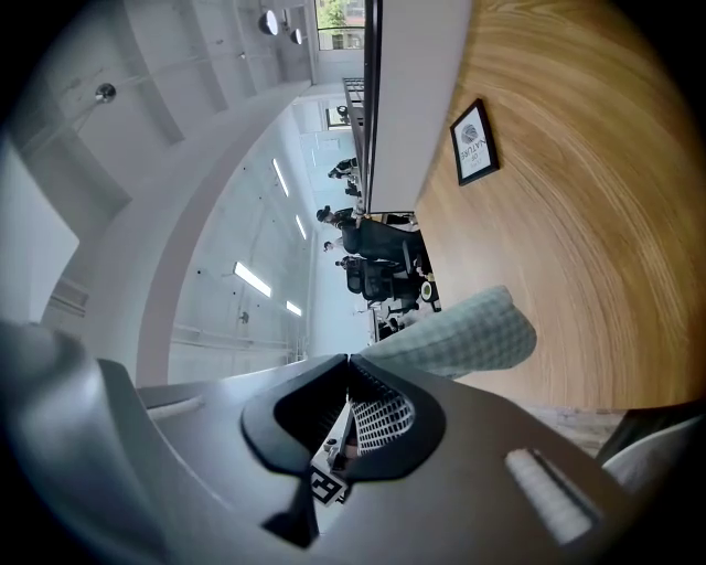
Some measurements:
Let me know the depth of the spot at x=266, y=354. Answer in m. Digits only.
3.98
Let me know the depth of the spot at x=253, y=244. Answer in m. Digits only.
4.23
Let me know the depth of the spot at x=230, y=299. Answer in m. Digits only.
3.13
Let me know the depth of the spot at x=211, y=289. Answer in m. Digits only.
2.62
